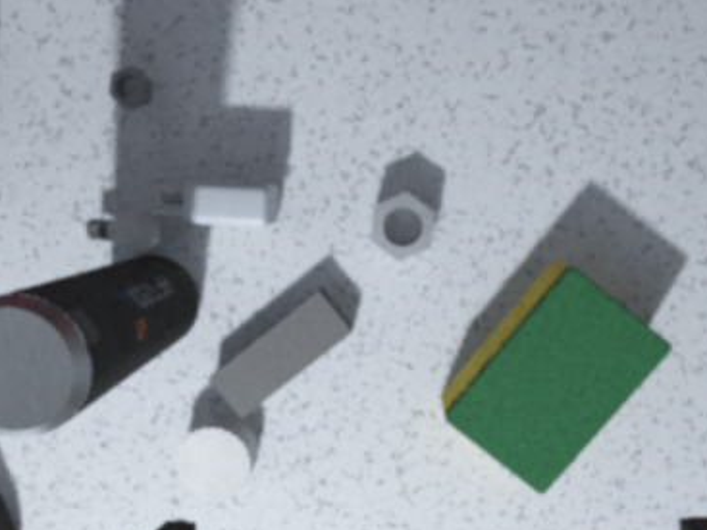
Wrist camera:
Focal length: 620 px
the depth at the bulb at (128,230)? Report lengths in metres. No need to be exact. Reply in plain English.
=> About 0.33 m.
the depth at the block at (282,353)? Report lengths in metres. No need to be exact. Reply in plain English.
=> About 0.34 m.
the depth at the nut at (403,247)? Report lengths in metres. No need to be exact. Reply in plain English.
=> About 0.32 m.
